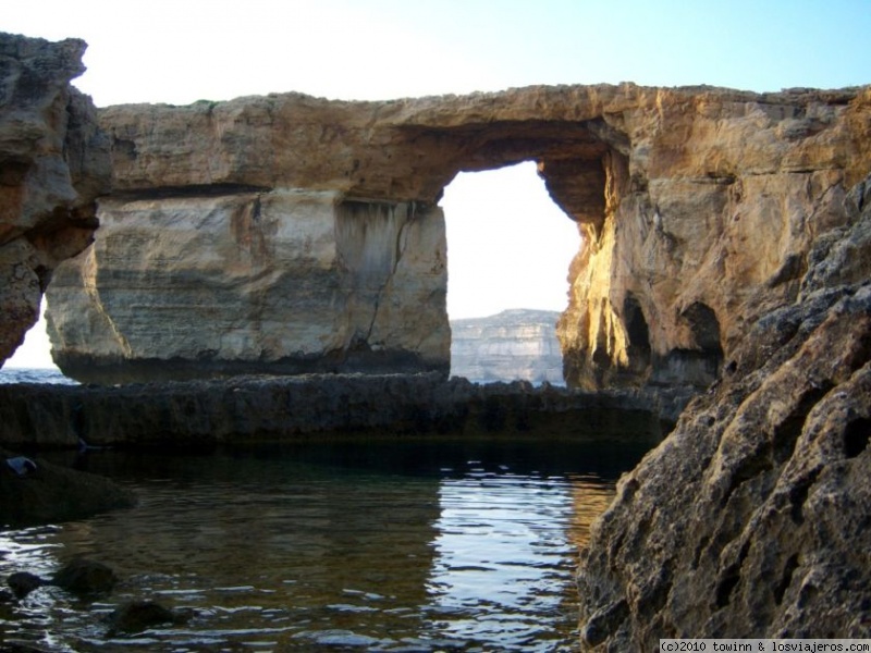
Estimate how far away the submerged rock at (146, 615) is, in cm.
634.0
